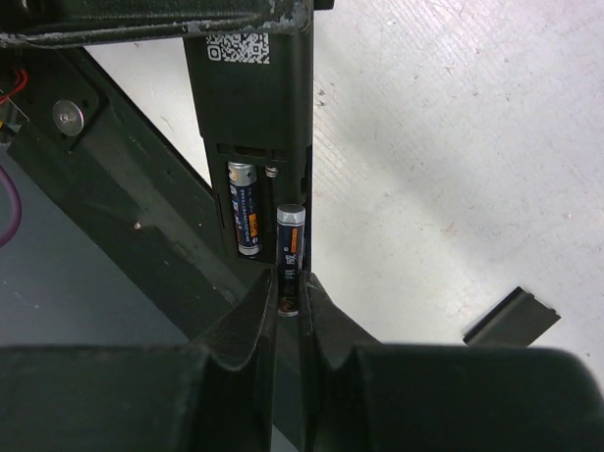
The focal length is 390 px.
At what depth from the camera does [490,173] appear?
0.267 metres

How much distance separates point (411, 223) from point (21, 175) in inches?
14.28

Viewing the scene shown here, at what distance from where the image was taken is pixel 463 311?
0.308 metres

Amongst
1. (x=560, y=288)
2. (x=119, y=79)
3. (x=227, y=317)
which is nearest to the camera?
(x=227, y=317)

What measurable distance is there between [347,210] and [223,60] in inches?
7.96

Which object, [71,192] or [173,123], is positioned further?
[71,192]

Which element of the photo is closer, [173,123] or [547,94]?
[547,94]

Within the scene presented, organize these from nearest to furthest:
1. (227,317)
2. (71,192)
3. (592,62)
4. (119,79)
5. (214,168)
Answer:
(227,317)
(214,168)
(592,62)
(119,79)
(71,192)

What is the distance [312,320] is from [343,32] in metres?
0.226

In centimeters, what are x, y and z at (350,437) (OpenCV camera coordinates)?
(0.5, 2.3, 4.1)

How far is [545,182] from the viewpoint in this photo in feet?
0.857

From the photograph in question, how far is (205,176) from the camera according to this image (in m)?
0.319

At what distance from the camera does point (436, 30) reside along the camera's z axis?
0.245 m

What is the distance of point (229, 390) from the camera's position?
0.155 feet

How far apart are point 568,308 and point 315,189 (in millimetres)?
208

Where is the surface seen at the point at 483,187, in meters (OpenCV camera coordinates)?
(0.127, -0.027, 0.272)

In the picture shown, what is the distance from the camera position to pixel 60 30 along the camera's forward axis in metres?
0.099

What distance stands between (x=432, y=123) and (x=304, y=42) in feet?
0.603

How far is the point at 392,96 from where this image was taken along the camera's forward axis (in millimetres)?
264

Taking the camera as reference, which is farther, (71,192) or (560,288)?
(71,192)

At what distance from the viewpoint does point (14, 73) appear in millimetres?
313

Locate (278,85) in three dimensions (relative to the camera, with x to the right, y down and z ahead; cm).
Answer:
(-0.7, -4.0, 11.1)

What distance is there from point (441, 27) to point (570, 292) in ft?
0.685
